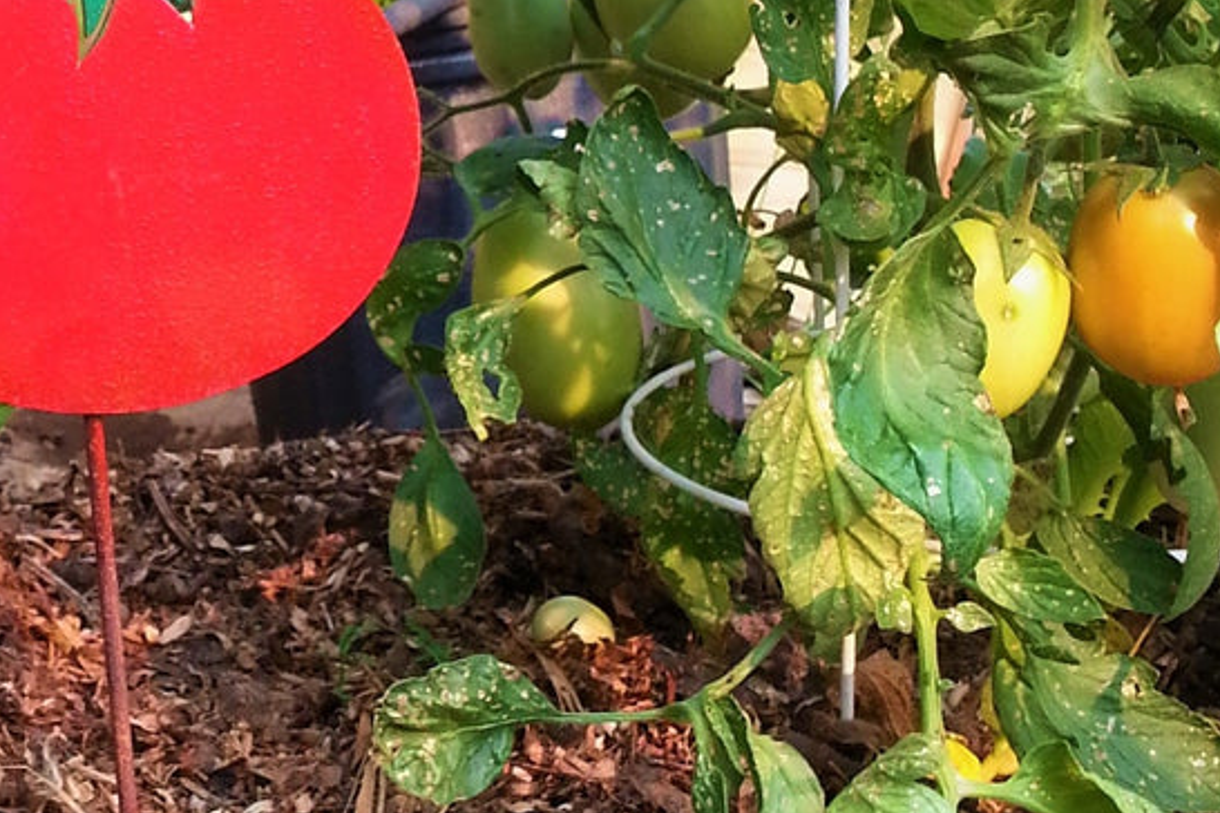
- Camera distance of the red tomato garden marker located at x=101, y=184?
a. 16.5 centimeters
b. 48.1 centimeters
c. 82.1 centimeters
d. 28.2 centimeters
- c.
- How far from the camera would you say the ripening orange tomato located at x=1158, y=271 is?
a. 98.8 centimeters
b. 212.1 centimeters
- a.
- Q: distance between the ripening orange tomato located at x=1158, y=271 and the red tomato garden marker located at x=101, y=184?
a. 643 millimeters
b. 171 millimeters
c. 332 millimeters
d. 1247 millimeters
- c.
